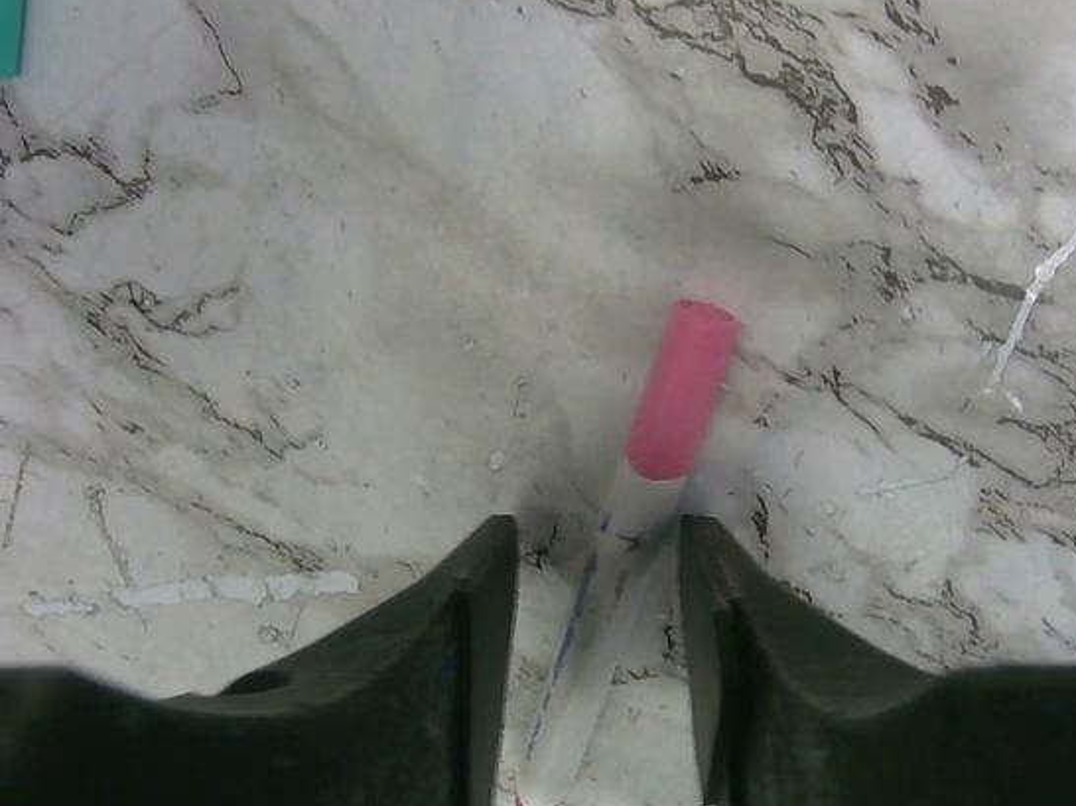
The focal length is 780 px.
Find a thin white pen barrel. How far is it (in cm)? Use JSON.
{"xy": [641, 505], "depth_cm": 14.9}
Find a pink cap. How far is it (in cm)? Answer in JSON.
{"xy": [698, 343], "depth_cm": 13.3}
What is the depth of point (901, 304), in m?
0.130
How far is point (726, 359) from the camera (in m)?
0.136
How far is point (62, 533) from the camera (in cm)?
17.6
